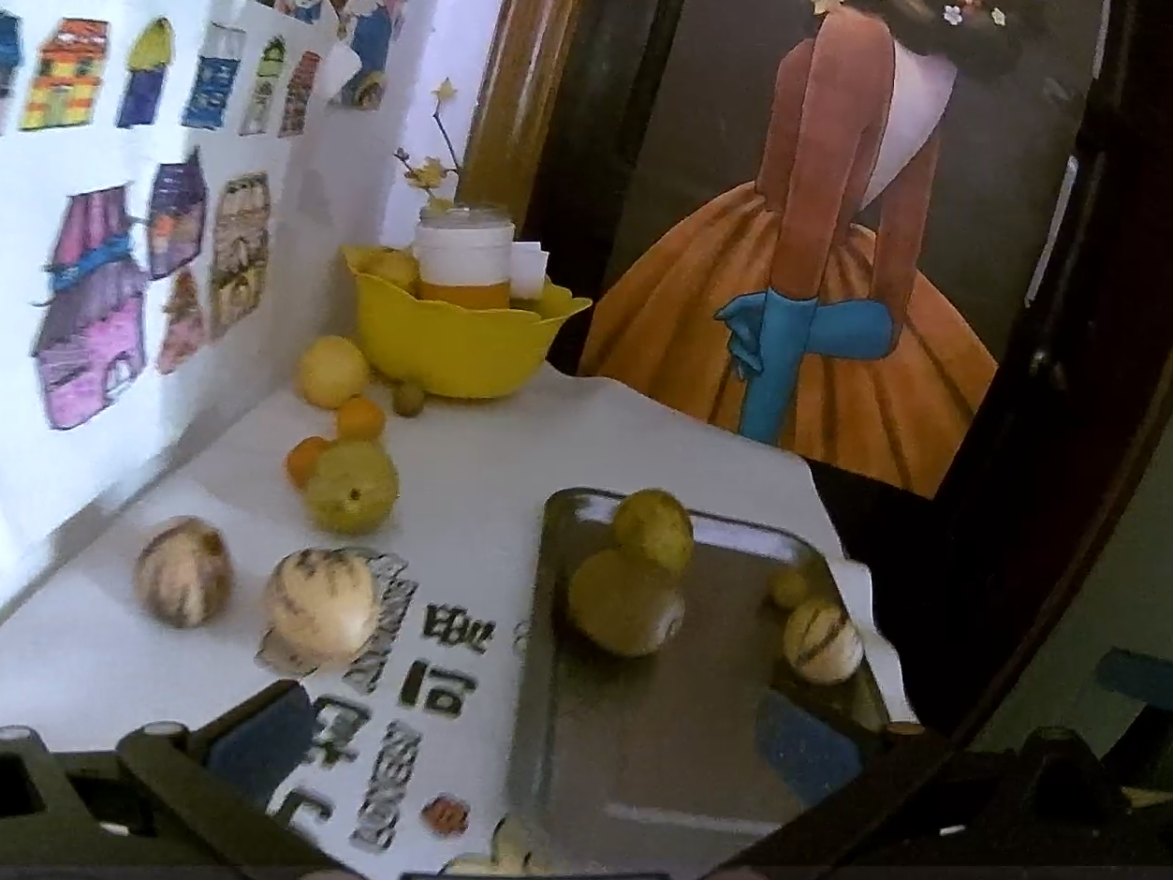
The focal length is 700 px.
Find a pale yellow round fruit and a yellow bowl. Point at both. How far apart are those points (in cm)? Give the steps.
Pale yellow round fruit: pixel (331, 370), depth ≈ 50.3 cm
Yellow bowl: pixel (457, 353), depth ≈ 53.9 cm
Offset in the image plane ≈ 9.4 cm
Depth offset = 53.9 − 50.3 = 3.6 cm
Distance = √(offset in the image plane² + depth offset²) = √(9.4² + 3.6²) = 10.1 cm
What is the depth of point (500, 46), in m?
0.562
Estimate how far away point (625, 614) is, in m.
0.347
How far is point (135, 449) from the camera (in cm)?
32.9
